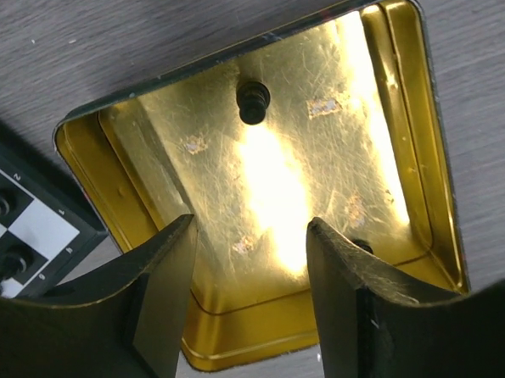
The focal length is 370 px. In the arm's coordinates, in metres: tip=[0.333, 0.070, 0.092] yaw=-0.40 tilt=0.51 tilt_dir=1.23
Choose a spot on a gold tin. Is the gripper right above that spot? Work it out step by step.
Gold tin: pixel (410, 141)
Where the gripper would land: (254, 163)
Gap right in the picture ≈ 0.091 m
Gap up in the picture ≈ 0.014 m
Picture right, in the arm's axes = (cos(yaw), sin(yaw)) = (cos(-0.40), sin(-0.40)) = (0.921, -0.389)
Picture up, in the arm's axes = (-sin(yaw), cos(yaw)) = (0.389, 0.921)
Move = gap right × picture right + gap up × picture up = 0.091 × (0.921, -0.389) + 0.014 × (0.389, 0.921) = (0.089, -0.023) m
Target = tip + move = (0.333, 0.070) + (0.089, -0.023) = (0.422, 0.047) m
Length of the move = √(0.089² + (-0.023)²) = 0.092 m
Lined up (within 0.02 m)? 0.092 ≥ 0.02, so no
